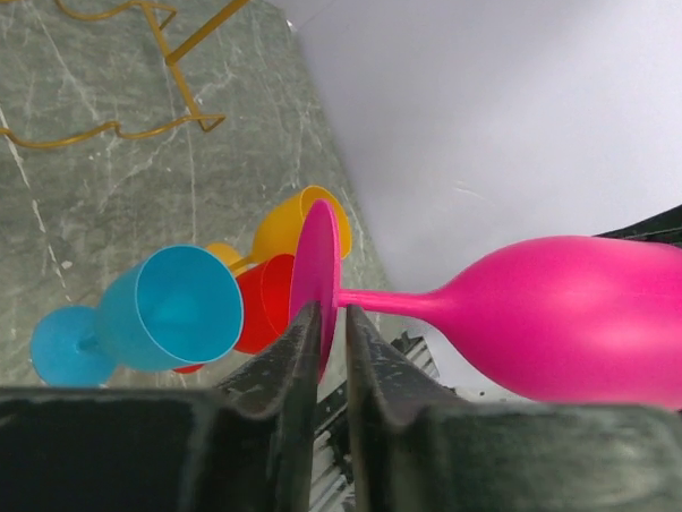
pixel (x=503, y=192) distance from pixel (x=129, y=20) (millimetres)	641
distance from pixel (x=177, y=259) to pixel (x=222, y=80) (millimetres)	450
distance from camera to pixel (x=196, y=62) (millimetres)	633
